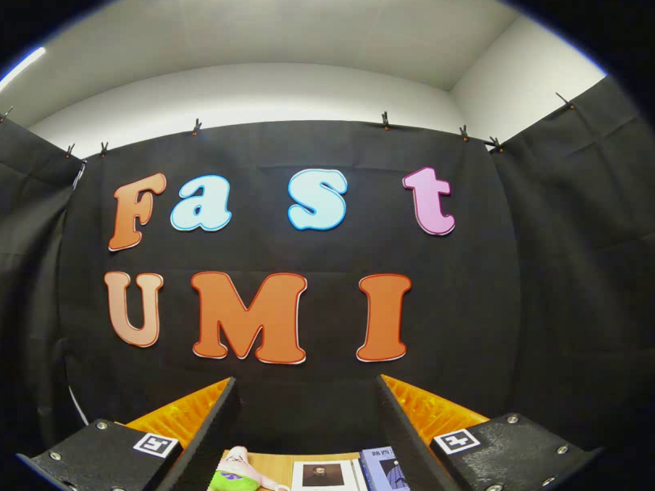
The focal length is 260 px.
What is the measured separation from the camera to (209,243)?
0.818 meters

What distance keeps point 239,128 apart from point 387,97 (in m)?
1.255

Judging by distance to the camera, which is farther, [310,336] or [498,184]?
[498,184]

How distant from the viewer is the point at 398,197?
88.2 cm

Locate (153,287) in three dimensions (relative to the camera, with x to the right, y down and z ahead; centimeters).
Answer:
(-60.5, 15.5, 77.1)

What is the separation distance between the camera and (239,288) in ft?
2.568

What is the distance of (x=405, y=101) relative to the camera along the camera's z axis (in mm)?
1637

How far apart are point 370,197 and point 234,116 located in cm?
112.3

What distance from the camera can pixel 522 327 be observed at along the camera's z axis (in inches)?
30.05

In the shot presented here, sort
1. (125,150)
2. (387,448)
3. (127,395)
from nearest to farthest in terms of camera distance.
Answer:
(387,448) → (127,395) → (125,150)

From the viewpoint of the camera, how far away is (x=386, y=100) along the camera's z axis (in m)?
1.608

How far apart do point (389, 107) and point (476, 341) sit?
5.581 ft

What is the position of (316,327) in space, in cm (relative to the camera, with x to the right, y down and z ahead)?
(-3.1, 28.4, 76.3)

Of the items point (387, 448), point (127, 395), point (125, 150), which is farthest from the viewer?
point (125, 150)

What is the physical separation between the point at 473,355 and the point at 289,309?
666mm

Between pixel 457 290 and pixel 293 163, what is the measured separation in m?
0.760

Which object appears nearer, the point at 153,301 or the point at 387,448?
the point at 387,448

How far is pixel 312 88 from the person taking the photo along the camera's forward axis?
1.540 meters

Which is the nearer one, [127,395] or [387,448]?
[387,448]

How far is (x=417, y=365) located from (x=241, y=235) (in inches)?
29.80

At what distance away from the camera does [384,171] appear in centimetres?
90.5

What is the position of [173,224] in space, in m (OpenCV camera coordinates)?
(-0.545, -0.099, 0.833)

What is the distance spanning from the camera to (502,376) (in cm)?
73.1
